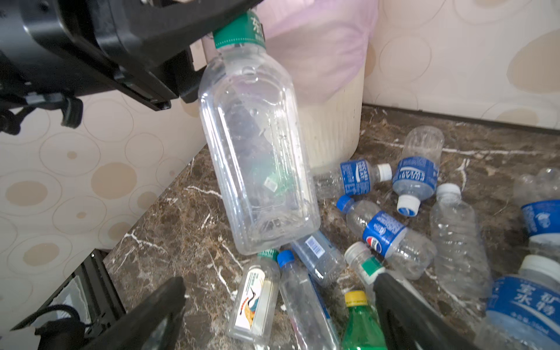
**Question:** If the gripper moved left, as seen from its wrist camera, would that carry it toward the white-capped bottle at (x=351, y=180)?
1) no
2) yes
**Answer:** 1

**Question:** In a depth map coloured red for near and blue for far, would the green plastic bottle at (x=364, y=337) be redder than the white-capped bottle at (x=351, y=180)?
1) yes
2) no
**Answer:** 1

